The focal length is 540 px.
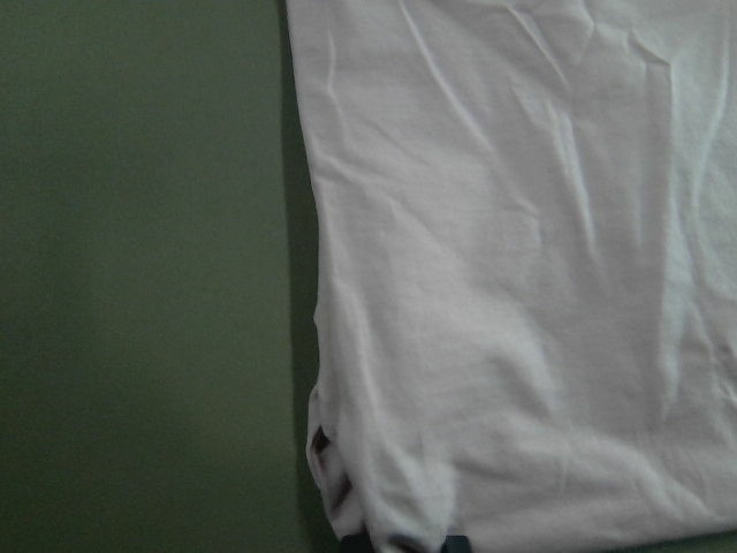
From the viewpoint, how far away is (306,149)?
181 mm

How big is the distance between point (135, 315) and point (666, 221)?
181mm

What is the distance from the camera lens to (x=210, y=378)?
16.2 centimetres

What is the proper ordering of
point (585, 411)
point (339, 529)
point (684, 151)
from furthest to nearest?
1. point (684, 151)
2. point (585, 411)
3. point (339, 529)

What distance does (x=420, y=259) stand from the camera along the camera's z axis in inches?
6.98

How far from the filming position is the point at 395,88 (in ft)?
0.624

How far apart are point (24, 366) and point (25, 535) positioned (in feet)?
0.154

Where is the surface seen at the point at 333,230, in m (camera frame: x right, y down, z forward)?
(-0.012, -0.016, 0.174)

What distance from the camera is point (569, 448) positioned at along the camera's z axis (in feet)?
0.557

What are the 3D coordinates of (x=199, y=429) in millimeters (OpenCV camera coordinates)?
(-50, 44, 159)

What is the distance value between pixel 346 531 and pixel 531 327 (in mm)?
86

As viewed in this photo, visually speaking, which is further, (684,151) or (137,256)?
(684,151)

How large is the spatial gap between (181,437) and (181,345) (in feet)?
0.089

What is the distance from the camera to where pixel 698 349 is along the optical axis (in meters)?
0.181

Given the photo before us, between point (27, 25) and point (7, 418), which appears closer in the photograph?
point (7, 418)

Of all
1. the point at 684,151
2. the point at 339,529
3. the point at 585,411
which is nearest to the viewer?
the point at 339,529

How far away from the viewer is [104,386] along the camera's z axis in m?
0.159

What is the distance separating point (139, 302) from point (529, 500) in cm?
13.4

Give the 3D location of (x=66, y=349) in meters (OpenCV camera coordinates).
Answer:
(-0.091, 0.021, 0.160)

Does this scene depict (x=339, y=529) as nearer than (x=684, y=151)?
Yes

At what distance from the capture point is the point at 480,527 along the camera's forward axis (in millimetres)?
161

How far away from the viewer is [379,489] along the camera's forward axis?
151 mm
